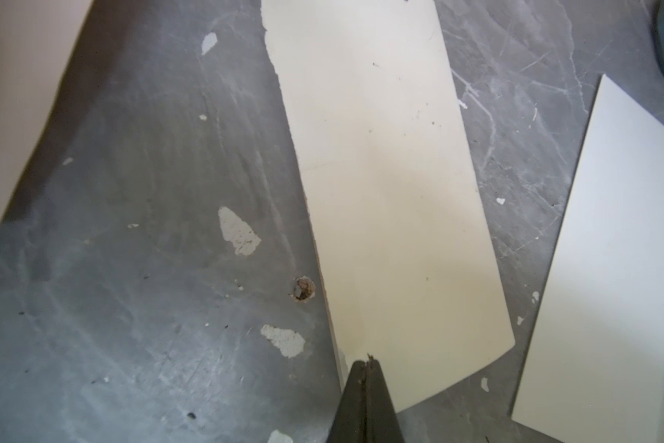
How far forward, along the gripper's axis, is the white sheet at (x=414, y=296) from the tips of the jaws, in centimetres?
The white sheet at (x=414, y=296): 3.8 centimetres.
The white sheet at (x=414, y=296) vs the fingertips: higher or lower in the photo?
In the photo, the white sheet at (x=414, y=296) appears higher than the fingertips.
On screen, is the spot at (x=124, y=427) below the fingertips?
Yes.
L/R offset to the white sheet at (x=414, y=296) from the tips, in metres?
Best guess: 0.026 metres to the right.
